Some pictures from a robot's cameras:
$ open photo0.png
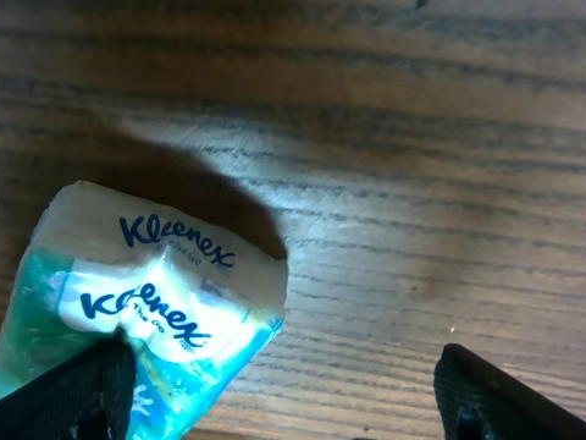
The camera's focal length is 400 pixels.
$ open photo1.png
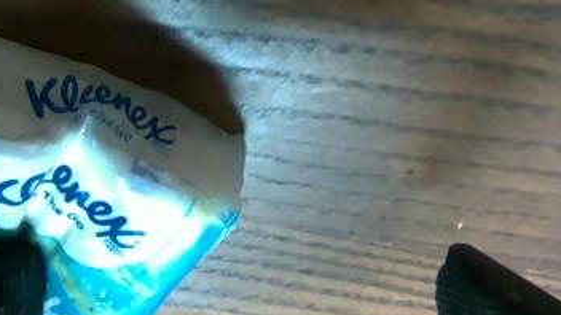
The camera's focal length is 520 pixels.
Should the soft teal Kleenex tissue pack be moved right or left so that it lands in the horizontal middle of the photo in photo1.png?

right

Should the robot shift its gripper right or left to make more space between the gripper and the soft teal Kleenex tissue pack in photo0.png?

right

